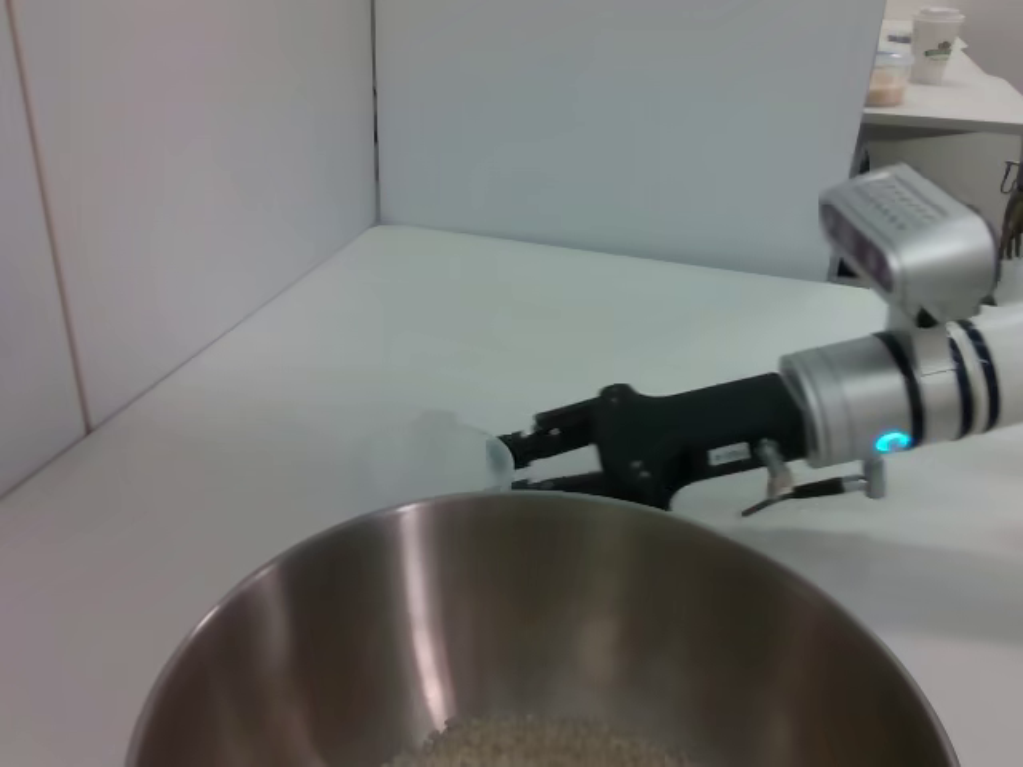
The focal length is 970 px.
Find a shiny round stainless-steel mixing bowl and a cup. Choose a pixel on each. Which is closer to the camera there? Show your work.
Shiny round stainless-steel mixing bowl: at (427, 614), depth ≈ 35.7 cm
Cup: at (932, 27), depth ≈ 167.7 cm
Depths: 35.7 < 167.7
Answer: shiny round stainless-steel mixing bowl
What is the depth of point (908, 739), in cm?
27.6
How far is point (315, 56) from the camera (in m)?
0.725
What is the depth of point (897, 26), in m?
2.075
